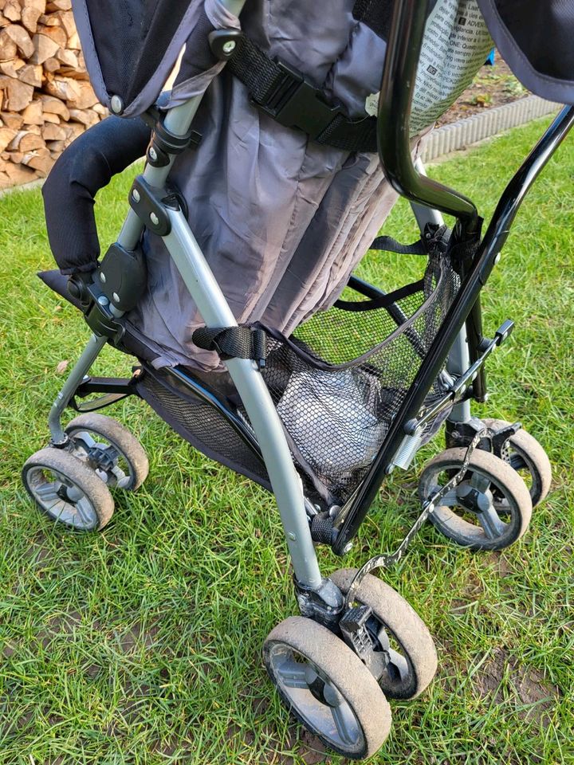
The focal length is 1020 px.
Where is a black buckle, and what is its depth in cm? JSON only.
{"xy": [300, 104], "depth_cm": 83.4}
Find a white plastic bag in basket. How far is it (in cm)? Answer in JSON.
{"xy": [332, 421], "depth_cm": 105.7}
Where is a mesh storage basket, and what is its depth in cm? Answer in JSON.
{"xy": [327, 386], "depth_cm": 108.1}
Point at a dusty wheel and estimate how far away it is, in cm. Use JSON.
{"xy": [327, 688], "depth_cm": 104.0}
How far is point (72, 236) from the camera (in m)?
1.023
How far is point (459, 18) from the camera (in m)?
0.785
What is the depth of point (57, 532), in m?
1.331
